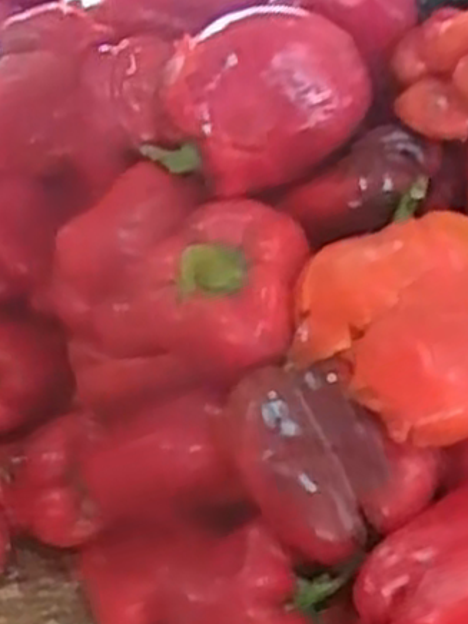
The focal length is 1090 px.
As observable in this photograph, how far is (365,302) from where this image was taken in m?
0.566

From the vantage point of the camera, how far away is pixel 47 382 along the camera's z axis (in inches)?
28.54

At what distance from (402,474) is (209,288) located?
0.480ft

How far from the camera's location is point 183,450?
0.608m

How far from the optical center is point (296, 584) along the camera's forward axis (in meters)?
0.565

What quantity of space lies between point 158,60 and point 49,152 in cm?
10.5

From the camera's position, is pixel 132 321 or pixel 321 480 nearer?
pixel 321 480

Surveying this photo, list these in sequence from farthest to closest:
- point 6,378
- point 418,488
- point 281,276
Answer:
point 6,378 > point 281,276 > point 418,488

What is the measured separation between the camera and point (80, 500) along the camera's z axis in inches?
26.20

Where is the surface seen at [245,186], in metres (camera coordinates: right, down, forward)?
(0.006, -0.072, 0.647)

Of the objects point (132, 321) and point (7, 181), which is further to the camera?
point (7, 181)

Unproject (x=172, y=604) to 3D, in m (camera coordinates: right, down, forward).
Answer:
(-0.034, 0.161, 0.586)

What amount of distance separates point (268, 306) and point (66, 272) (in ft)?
0.506

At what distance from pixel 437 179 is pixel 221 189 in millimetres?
130

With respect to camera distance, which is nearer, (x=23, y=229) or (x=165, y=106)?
(x=165, y=106)

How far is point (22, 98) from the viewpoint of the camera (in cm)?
73.8

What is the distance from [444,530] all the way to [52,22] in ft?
1.394

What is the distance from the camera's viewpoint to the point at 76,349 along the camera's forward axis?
69.5 centimetres

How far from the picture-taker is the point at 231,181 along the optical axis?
25.22 inches

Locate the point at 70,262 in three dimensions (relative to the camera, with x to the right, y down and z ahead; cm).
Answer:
(-10.3, -3.1, 69.0)

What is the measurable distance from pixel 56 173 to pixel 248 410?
26.5 centimetres

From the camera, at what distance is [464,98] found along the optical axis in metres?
0.625

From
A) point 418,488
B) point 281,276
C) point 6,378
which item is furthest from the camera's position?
point 6,378
